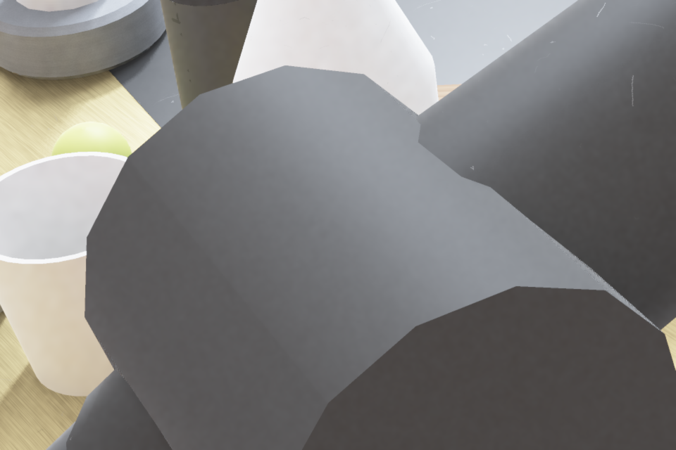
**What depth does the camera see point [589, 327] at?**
~39.6 centimetres

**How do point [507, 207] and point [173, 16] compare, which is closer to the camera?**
point [507, 207]

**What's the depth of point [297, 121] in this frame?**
~44.3 centimetres

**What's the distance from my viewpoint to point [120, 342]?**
~45.2 centimetres

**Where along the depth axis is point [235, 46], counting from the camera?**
~94.0 centimetres

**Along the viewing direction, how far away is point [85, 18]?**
~110.5 centimetres

